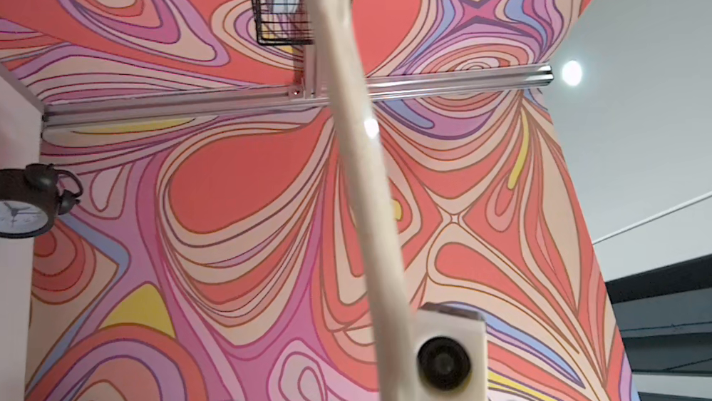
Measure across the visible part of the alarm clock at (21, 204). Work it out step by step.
Actual size ~ 9.3 cm
Opposite edges: (15, 168), (27, 238)
Size in the image = sqrt((27 - 15)**2 + (238 - 168)**2) = 71 px
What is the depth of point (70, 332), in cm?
73.6
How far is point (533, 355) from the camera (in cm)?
82.3
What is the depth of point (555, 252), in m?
0.897
